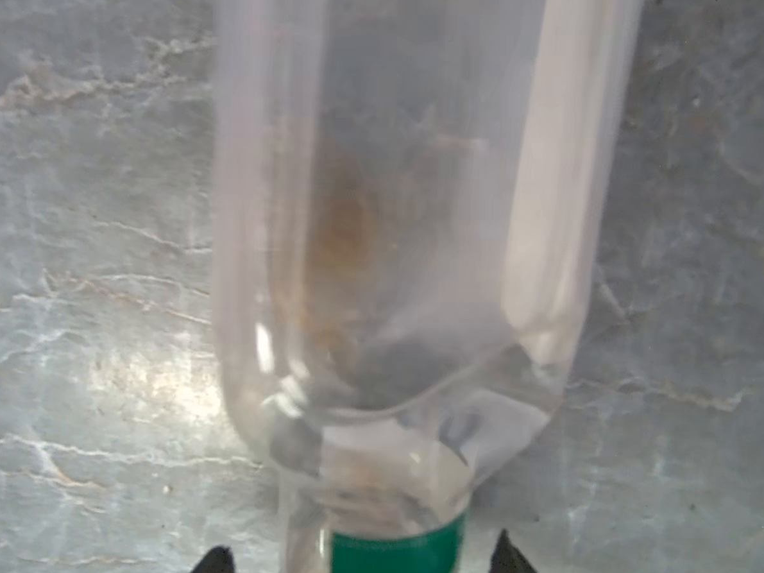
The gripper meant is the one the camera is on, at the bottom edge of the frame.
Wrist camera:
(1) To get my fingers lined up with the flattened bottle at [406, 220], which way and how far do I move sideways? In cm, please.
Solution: Right: 1.3 centimetres.
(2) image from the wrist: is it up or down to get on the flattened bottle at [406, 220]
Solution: Up.
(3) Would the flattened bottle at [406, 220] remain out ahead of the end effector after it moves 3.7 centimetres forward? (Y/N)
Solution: Y.
